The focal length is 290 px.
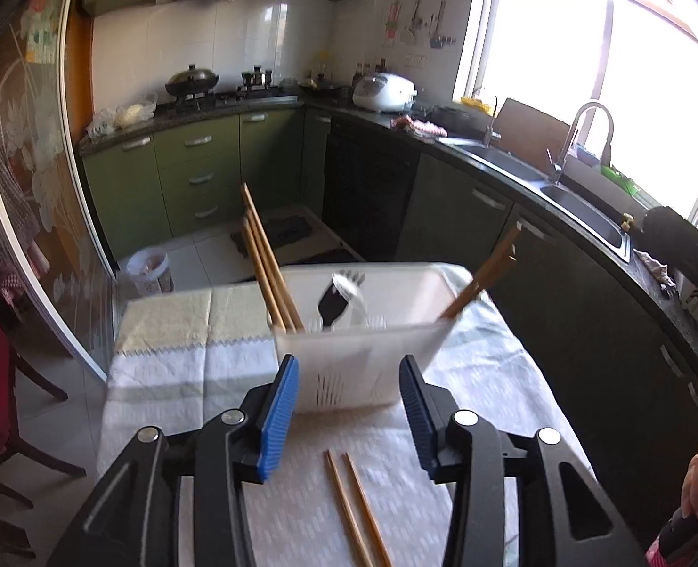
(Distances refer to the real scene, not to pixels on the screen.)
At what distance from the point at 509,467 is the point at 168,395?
34.1cm

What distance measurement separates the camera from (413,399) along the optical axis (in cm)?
9.8

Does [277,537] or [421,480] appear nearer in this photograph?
[277,537]

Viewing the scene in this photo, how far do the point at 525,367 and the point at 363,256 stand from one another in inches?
47.87

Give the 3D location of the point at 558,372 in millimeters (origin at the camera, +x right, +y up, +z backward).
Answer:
(700, -289, -747)

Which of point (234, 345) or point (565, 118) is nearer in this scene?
point (234, 345)

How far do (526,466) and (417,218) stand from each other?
1.109 metres

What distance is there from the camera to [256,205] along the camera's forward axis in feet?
5.636

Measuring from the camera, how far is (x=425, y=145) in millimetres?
933

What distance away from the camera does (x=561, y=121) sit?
860mm

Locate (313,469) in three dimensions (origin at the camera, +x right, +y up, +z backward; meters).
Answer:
(-0.035, -0.185, -0.244)

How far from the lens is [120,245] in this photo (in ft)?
4.147

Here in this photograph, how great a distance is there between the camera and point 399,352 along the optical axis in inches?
8.56

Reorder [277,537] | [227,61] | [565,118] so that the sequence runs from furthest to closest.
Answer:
[227,61], [565,118], [277,537]

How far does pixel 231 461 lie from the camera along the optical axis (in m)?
0.063

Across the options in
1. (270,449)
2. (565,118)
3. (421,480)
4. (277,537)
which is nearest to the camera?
(270,449)

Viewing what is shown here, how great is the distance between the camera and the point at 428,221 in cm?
106.5

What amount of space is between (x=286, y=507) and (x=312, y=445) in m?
0.073

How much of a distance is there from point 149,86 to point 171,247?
107.1 centimetres

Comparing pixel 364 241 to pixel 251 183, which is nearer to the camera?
pixel 364 241

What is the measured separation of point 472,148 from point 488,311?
0.907 m

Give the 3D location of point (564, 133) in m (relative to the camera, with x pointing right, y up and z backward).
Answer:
(0.910, 0.641, -0.848)

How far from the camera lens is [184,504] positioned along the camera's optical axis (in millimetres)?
187
